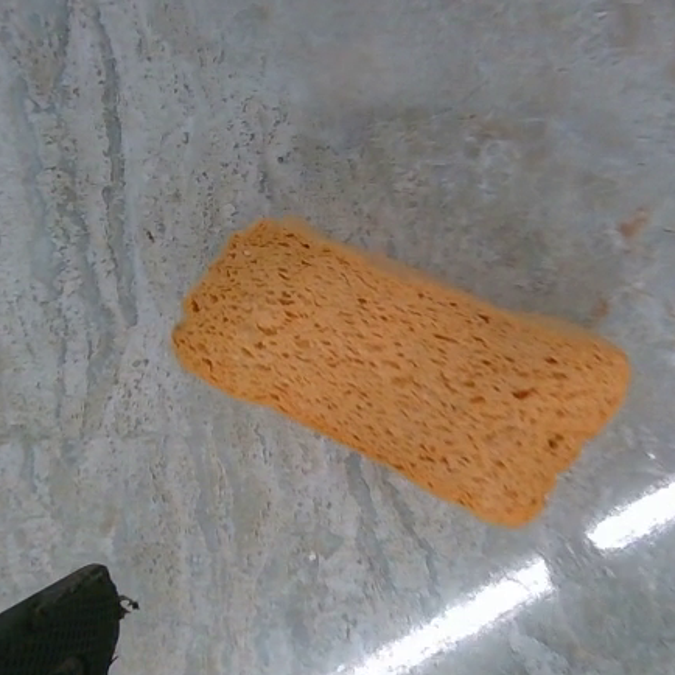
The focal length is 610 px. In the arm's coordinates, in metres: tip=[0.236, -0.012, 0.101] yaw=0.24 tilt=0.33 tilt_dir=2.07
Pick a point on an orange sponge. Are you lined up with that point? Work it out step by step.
Orange sponge: pixel (398, 366)
Spot straight below the gripper: (435, 474)
Offset right in the image ≈ -0.009 m
Offset up in the image ≈ 0.028 m
Image right, in the arm's axes = (cos(yaw), sin(yaw)) = (cos(0.24), sin(0.24)) = (0.971, 0.238)
Image up, in the arm's axes = (-sin(yaw), cos(yaw)) = (-0.238, 0.971)
Move = offset right × image right + offset up × image up = -0.009 × (0.971, 0.238) + 0.028 × (-0.238, 0.971) = (-0.015, 0.025) m
Goal = tip + move = (0.236, -0.012) + (-0.015, 0.025) = (0.221, 0.013) m
Length of the move = √((-0.015)² + 0.025²) = 0.029 m
Lined up (within 0.02 m)? 0.029 ≥ 0.02, so no
